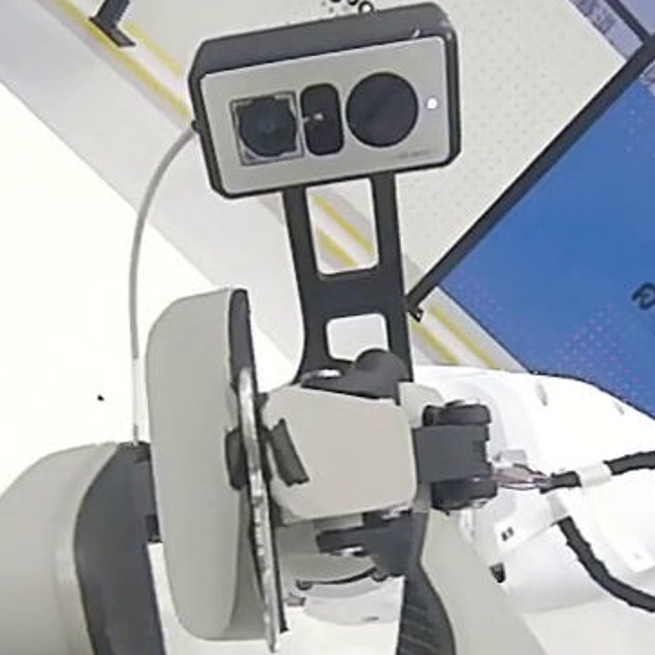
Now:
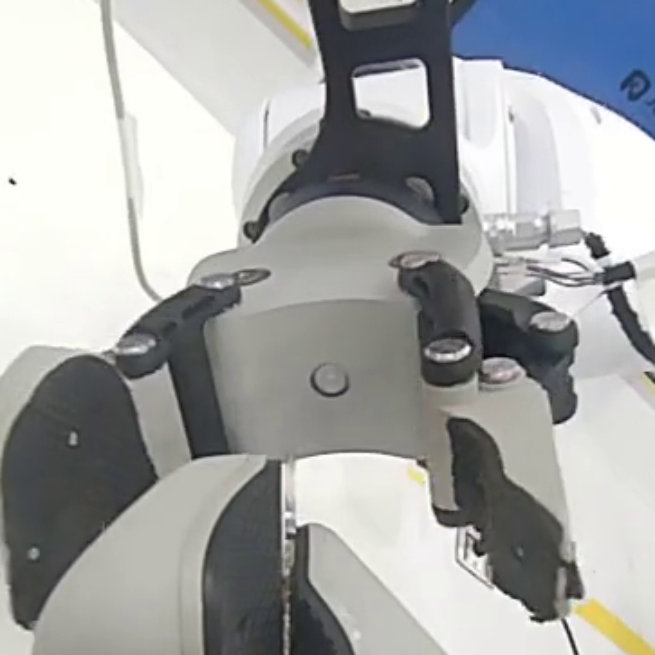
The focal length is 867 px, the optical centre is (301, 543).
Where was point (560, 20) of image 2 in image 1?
[571, 243]
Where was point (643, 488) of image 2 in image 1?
out of view
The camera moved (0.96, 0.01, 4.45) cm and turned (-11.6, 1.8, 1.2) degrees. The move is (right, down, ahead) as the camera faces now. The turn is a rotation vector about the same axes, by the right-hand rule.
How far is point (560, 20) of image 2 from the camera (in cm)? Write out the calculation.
Match in image 1: (571, 243)
Lens distortion: too large to triangulate
Estimated depth ≈ 274.1 cm
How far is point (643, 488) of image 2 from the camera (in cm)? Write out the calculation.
Match in image 1: out of view, so can't triangulate
Estimated depth ≈ 316.7 cm
